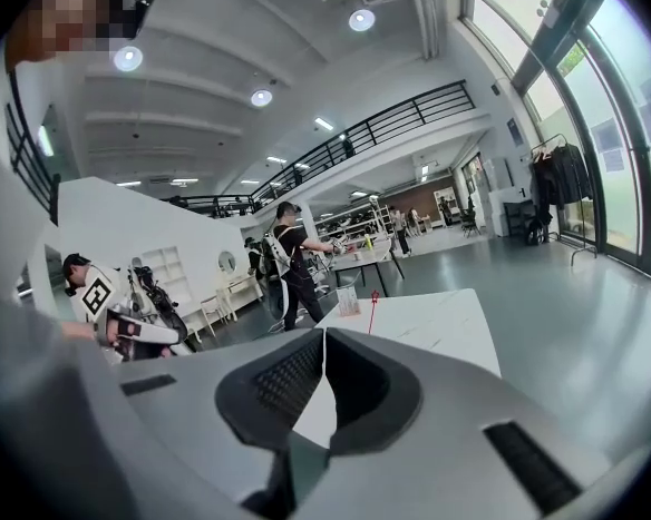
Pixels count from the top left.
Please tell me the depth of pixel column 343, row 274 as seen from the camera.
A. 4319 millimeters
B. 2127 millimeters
A.
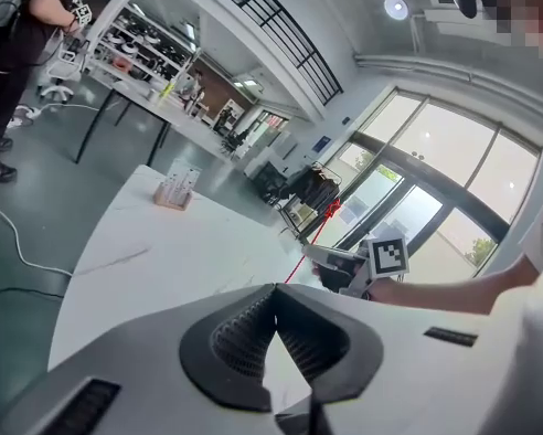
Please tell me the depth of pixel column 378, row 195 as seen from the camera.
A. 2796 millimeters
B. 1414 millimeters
A.
